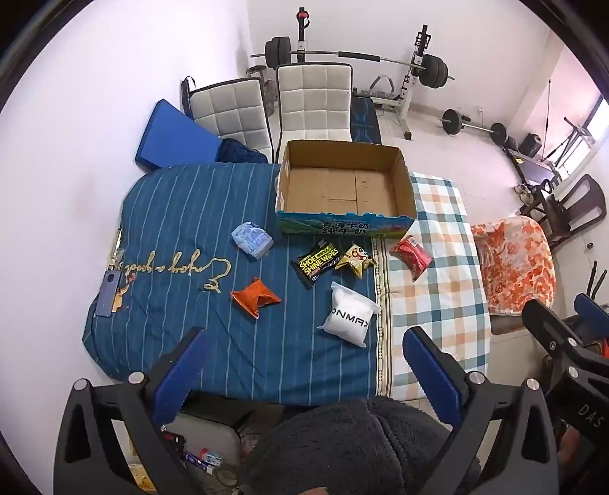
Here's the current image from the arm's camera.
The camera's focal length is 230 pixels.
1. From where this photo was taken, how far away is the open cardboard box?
66.2 cm.
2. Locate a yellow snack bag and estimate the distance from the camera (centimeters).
(356,260), 54.3 cm
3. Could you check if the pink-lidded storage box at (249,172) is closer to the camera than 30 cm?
Pink-lidded storage box not visible.
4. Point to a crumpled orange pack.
(255,297)
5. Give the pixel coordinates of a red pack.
(411,256)
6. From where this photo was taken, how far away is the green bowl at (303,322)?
Not in view.
